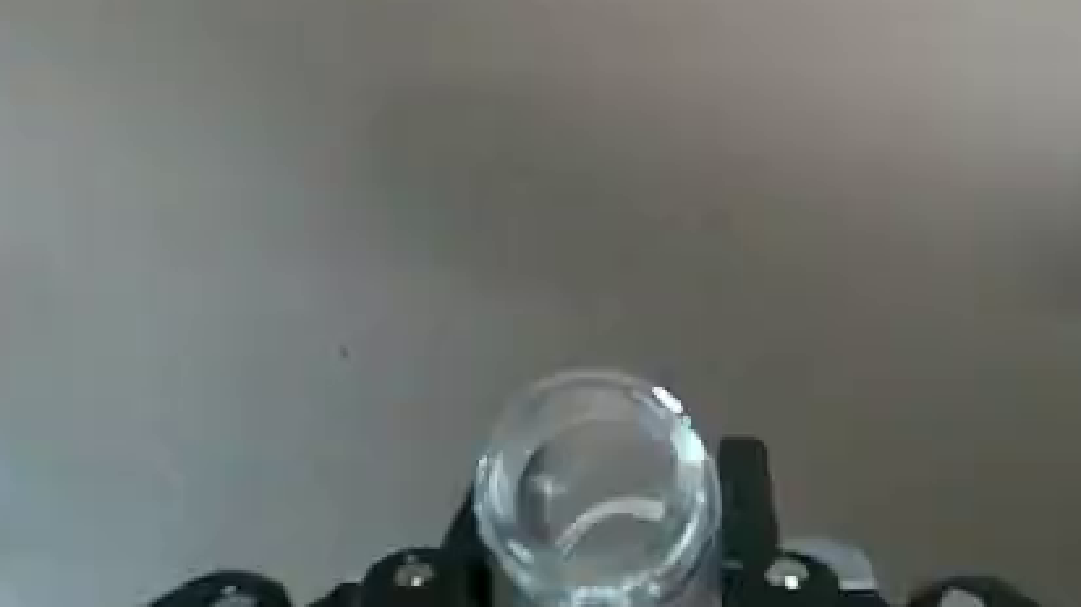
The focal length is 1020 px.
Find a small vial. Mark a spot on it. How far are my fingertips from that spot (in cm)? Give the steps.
Where the fingertips would meet: at (631, 490), depth: about 15.6 cm
Small vial: at (595, 498), depth: about 12.9 cm
Ahead = object depth - fingertip depth = 12.9 - 15.6 = -2.7 cm
Right of the fingertips: about -0.3 cm
Down from the fingertips: about -0.8 cm
Straight-line distance = sqrt(ahead^2 + right^2 + down^2) = sqrt((-2.7)^2 + (-0.3)^2 + (-0.8)^2) = 2.8 cm
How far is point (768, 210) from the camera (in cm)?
31.5
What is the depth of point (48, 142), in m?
0.334
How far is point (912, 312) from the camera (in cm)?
30.7
